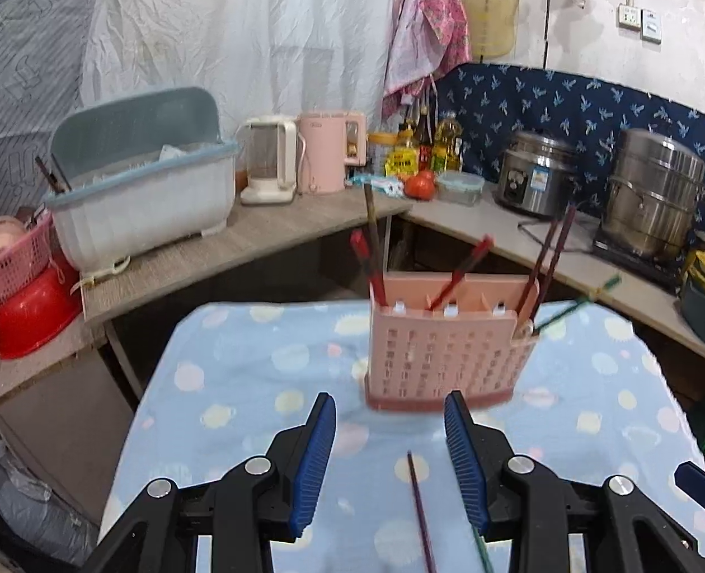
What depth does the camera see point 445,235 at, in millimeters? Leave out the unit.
977
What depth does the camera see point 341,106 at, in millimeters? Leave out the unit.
1100
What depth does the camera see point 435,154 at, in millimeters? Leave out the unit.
1164
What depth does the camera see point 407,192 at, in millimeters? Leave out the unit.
1019
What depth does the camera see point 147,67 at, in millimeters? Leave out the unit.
605
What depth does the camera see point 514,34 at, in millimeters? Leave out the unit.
1030
